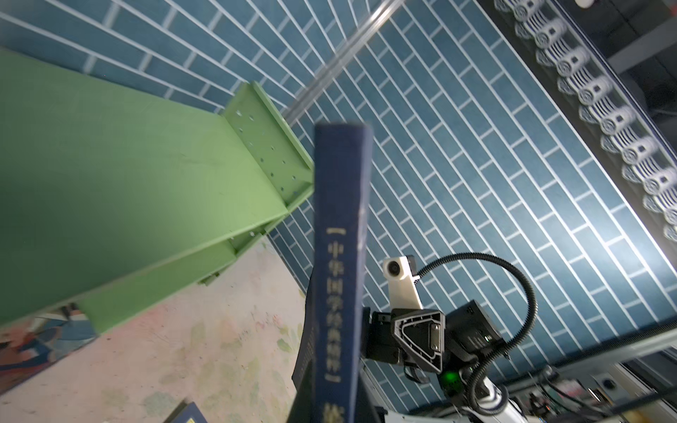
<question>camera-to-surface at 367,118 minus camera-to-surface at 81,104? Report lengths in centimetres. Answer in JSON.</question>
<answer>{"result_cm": 49.6}</answer>
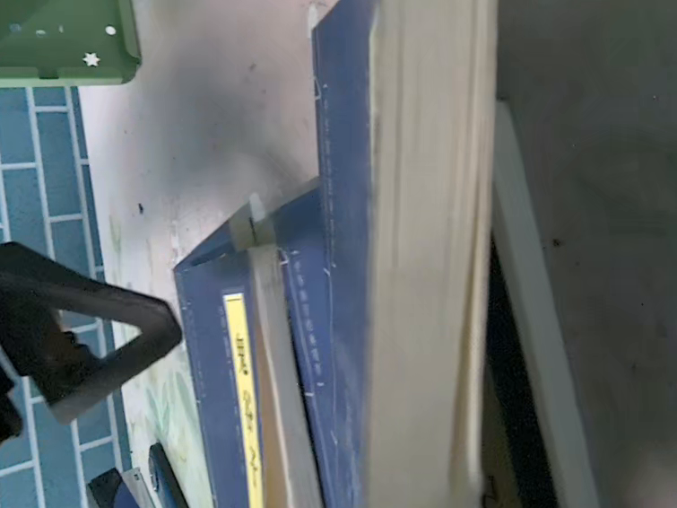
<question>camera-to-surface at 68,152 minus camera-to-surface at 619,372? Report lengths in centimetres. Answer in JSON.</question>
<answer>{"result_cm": 63.2}</answer>
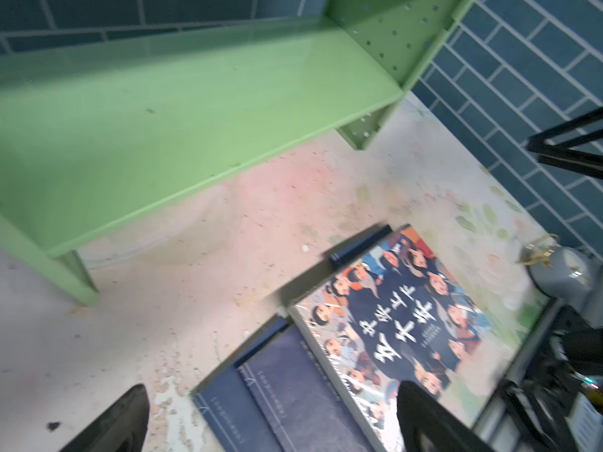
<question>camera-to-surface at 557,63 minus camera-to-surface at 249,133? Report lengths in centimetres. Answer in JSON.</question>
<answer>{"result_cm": 33.0}</answer>
